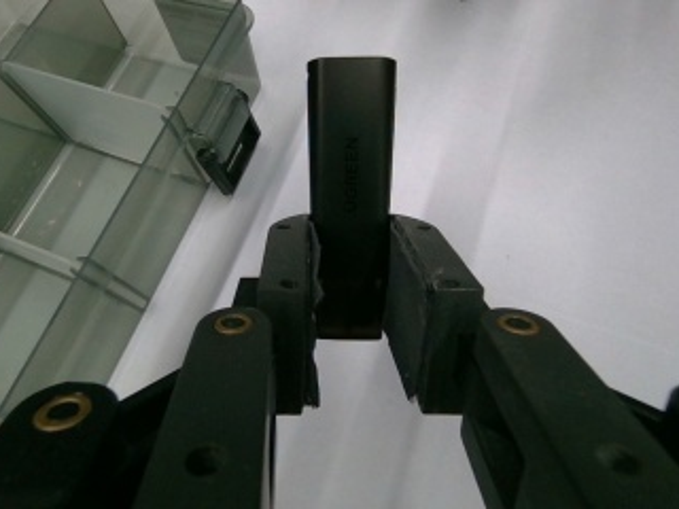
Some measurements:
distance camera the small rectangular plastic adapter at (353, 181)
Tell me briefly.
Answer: Depth: 3.5 in.
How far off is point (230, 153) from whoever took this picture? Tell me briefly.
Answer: Approximately 6.0 in.
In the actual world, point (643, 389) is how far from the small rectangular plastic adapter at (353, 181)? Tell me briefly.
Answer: Roughly 4.4 in.
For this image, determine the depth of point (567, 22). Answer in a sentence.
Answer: The depth is 7.3 in.
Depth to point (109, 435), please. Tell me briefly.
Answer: 2.1 in.
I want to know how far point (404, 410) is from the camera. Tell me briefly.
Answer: 5.4 in, roughly.
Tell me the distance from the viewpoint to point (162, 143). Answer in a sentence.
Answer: It's about 5.0 in away.
